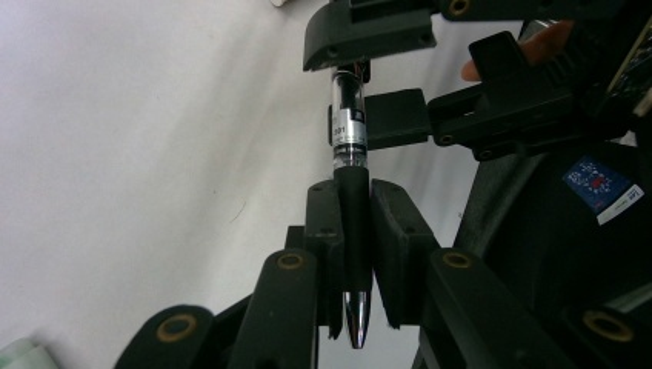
(1) What distance is pixel x=68, y=86 from the camera at in inches? Leave out the unit.
Solution: 6.9
(2) What is the depth value of pixel x=160, y=60 in inches? Leave out the unit.
Solution: 7.4
(3) Estimate how far from the lens pixel x=526, y=194 is. Report lengths in inches. Leave out the unit.
Solution: 12.0
(4) How far off is pixel x=443, y=205 from pixel x=503, y=154 in inches? Leave out the unit.
Solution: 2.8
